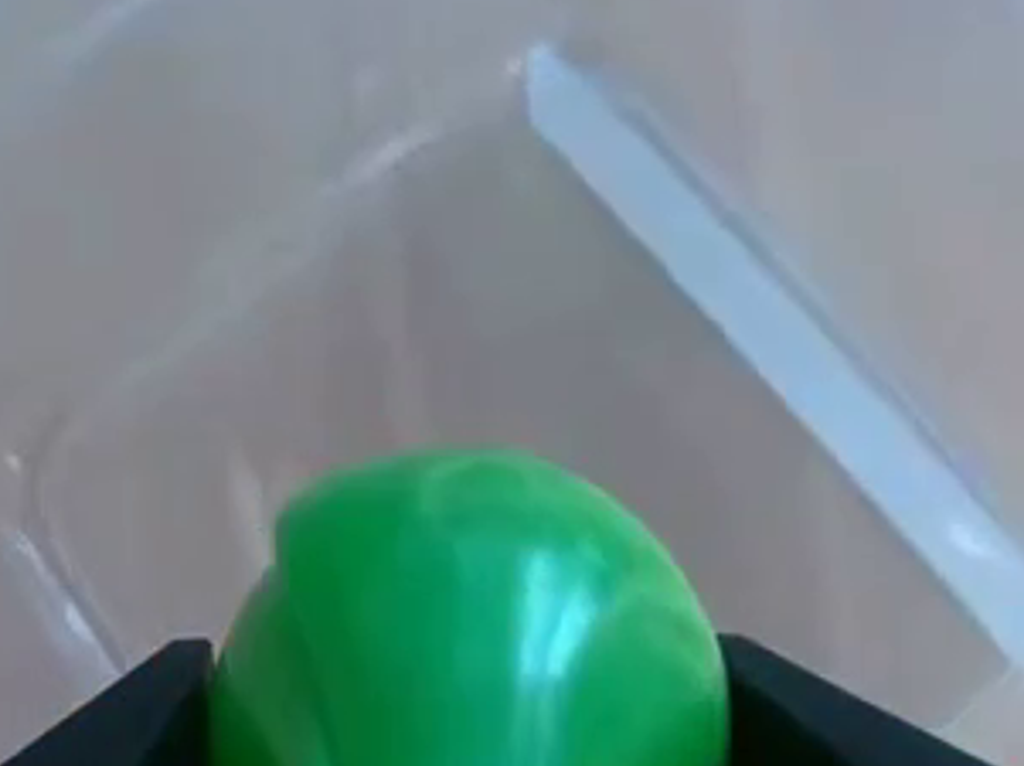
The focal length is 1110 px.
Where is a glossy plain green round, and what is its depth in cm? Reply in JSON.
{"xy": [471, 757], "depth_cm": 7.8}
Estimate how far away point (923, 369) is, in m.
0.172
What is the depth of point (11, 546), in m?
0.174
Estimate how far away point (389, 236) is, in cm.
17.9
